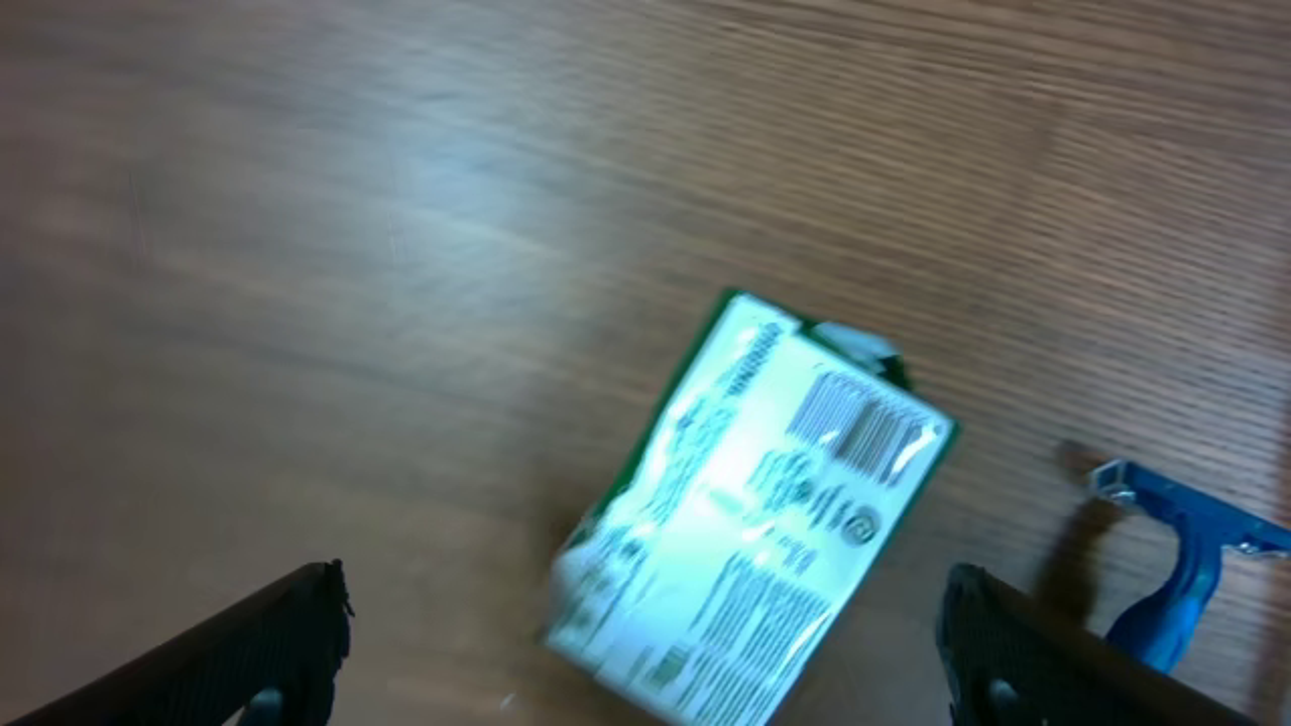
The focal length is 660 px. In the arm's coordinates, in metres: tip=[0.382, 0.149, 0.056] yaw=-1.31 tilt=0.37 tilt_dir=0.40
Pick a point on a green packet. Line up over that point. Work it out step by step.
Green packet: pixel (711, 567)
Going straight down, the gripper lands at: (653, 508)
Error right in the image ≈ 0.012 m
Error up in the image ≈ -0.013 m
Image right, in the arm's axes = (cos(yaw), sin(yaw)) = (cos(-1.31), sin(-1.31)) = (0.258, -0.966)
Image up, in the arm's axes = (-sin(yaw), cos(yaw)) = (0.966, 0.258)
Move = error right · image right + error up · image up = 0.012 · (0.258, -0.966) + (-0.013) · (0.966, 0.258) = (-0.009, -0.015) m
Goal = tip + move = (0.382, 0.149) + (-0.009, -0.015) = (0.373, 0.134) m
Length of the move = √((-0.009)² + (-0.015)²) = 0.017 m
Lined up to begin with (within 0.02 m)? 0.017 < 0.02, so yes
